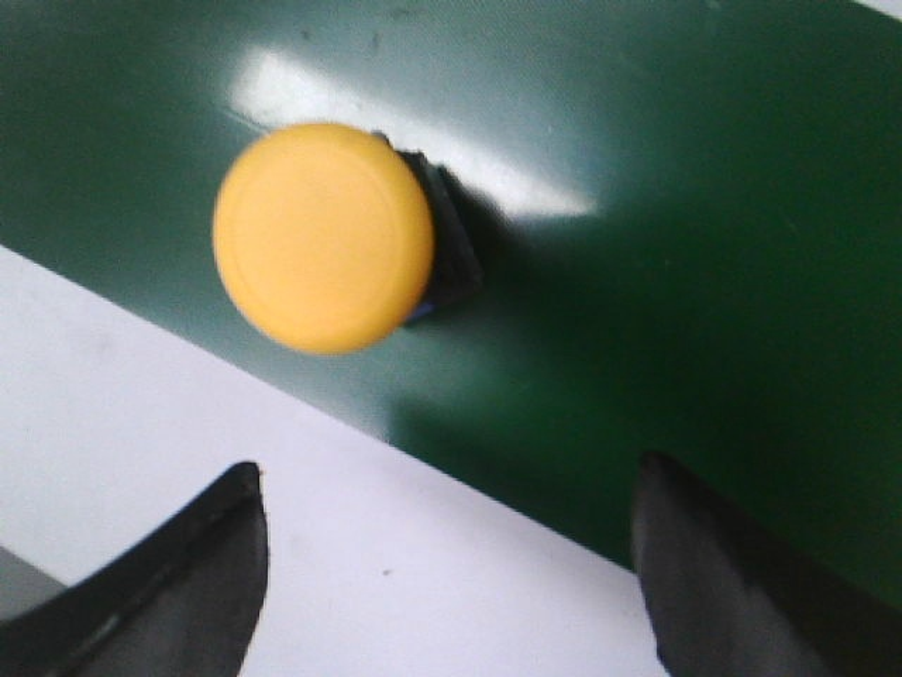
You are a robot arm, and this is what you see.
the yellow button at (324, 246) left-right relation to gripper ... Left.
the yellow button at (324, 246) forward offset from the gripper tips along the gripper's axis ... 1.7 centimetres.
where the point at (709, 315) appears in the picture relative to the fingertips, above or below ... Above.
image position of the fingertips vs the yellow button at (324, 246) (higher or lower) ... Lower.
